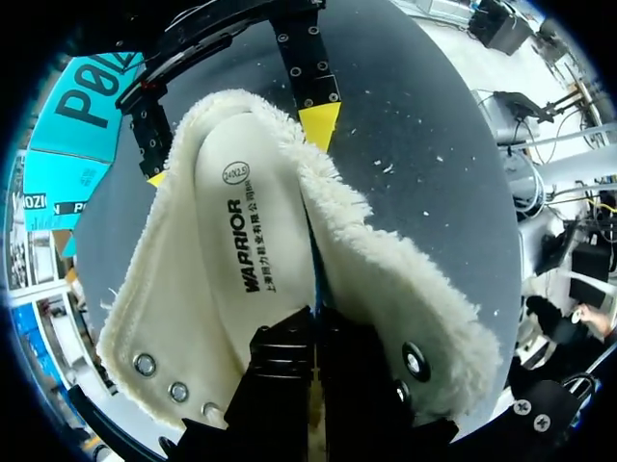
Q: In this picture, how far from the camera is pixel (x=254, y=372)? Round it. Use a full sentence.
A: The distance from the camera to pixel (x=254, y=372) is 0.07 metres.
Q: How far apart, point to point, are pixel (x=262, y=303) and the insole near (x=246, y=250)? Round it. Use a full sentence.
A: The distance separating pixel (x=262, y=303) and the insole near (x=246, y=250) is roughly 0.03 metres.
Q: Does pixel (x=262, y=303) appear deeper in the image than pixel (x=321, y=203)? Answer yes or no.
A: yes
Q: Estimate how far from the lens the insole near (x=246, y=250) is. Round it. Use a full sentence.
A: The distance between the camera and the insole near (x=246, y=250) comes out to 0.10 metres.
Q: Which is closer to the camera if you compare pixel (x=187, y=164) and pixel (x=452, y=262)? Use a full sentence.
A: From the camera's viewpoint, the closer of pixel (x=187, y=164) and pixel (x=452, y=262) is pixel (x=187, y=164).
